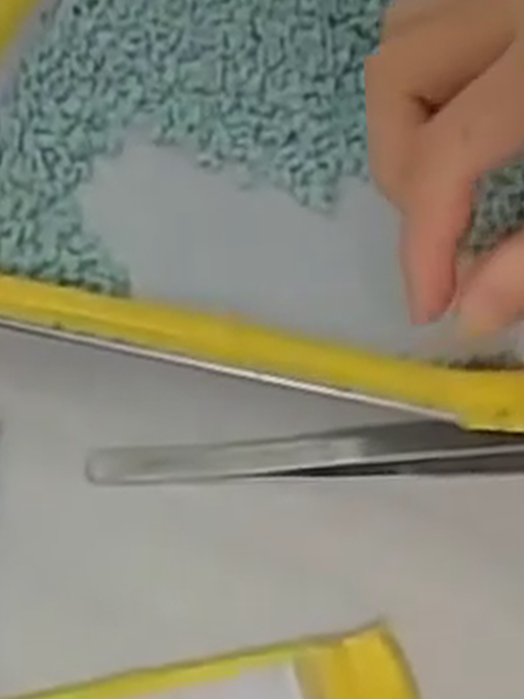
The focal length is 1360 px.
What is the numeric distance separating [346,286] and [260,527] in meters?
0.080

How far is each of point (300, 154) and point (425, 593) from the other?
0.142 metres

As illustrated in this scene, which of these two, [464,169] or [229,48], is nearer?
[464,169]

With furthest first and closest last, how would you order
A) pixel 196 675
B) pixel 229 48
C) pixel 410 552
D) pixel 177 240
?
pixel 229 48, pixel 177 240, pixel 410 552, pixel 196 675

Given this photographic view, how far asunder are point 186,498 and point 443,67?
0.110 m

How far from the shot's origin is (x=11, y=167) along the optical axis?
35.8 centimetres

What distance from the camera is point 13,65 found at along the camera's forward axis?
0.381 meters

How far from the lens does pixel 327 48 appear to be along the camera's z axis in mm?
405

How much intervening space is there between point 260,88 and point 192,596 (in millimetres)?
169

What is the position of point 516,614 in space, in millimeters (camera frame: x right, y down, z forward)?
(52, 54, 284)

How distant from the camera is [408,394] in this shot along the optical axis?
0.297 metres

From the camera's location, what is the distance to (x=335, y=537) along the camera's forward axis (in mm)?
293

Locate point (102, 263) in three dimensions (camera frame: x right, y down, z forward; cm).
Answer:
(-4.0, -2.2, 33.9)

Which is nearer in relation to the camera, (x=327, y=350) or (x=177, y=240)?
(x=327, y=350)

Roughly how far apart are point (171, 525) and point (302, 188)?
0.117 metres

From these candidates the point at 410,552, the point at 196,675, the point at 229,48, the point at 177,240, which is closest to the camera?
the point at 196,675

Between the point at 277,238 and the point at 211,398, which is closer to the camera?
the point at 211,398

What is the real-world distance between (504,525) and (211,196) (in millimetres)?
123

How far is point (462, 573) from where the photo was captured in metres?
0.289

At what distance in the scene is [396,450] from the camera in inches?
11.87

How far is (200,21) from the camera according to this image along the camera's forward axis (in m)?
0.409

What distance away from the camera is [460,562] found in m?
0.291

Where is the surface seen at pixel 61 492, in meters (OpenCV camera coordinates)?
(-0.043, 0.030, 0.295)
